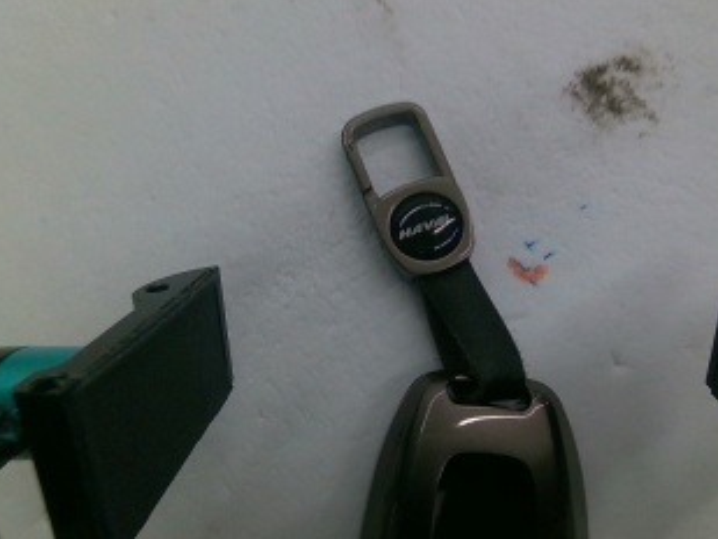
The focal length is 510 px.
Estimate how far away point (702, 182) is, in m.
0.124
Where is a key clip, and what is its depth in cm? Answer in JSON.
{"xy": [419, 214], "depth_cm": 11.1}
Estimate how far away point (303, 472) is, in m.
0.104
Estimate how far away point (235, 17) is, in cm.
13.0
